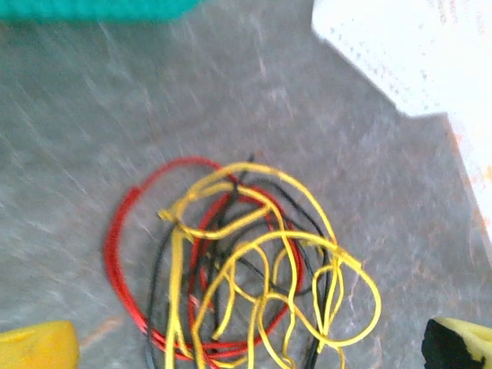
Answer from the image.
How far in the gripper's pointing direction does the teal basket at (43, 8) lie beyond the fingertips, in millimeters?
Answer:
That'd be 141 mm.
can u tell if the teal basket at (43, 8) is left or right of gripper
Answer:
Left, that's it.
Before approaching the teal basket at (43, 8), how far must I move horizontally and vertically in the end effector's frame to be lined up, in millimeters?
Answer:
Shift 109 mm to the left and 86 mm up.
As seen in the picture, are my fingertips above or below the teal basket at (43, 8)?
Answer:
In the picture, the fingertips are below the teal basket at (43, 8).
